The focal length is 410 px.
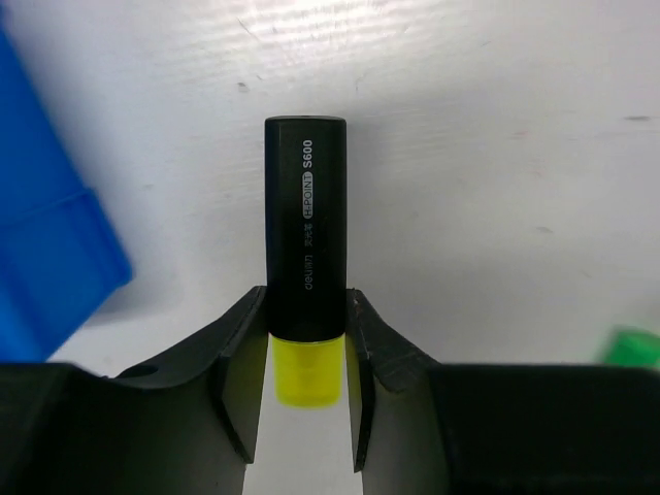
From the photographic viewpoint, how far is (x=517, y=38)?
0.565 feet

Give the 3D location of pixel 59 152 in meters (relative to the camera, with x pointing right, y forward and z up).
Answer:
(-0.126, 0.192, 0.048)

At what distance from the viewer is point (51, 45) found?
0.181m

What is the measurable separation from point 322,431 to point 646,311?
0.208 m

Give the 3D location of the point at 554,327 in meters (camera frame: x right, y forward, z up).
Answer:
(0.134, 0.231, -0.044)

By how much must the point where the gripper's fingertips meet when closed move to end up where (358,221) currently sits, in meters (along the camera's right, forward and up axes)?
(0.024, 0.060, 0.032)

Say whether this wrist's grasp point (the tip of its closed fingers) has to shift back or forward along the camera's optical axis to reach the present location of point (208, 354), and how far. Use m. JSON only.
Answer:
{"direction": "back", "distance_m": 0.064}

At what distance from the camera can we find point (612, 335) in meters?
0.231

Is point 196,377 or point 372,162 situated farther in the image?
point 372,162

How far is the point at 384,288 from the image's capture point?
0.225 meters

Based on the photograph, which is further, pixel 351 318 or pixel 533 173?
pixel 533 173

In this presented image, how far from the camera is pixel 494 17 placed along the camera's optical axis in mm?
169

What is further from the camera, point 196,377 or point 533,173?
point 533,173

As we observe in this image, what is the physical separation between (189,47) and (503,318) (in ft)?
0.702

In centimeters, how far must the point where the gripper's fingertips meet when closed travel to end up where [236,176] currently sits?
8.4

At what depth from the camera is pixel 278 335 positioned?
0.137m

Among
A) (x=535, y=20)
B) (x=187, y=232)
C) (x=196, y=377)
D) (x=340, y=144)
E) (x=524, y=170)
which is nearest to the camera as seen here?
(x=196, y=377)

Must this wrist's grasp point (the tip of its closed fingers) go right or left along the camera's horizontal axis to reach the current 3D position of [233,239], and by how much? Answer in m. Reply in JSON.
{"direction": "left", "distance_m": 0.042}

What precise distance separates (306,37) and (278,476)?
28.5 cm

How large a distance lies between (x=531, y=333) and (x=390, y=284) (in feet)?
0.294

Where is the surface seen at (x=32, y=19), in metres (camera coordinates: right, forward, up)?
(-0.127, 0.176, 0.102)

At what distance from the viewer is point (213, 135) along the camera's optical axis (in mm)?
194

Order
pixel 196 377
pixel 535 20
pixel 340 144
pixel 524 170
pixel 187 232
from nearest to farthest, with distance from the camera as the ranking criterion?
pixel 196 377, pixel 340 144, pixel 535 20, pixel 524 170, pixel 187 232

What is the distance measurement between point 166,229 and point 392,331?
0.156 meters

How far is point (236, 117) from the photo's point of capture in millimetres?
190

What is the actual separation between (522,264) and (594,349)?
0.077m

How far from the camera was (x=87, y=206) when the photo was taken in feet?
0.662
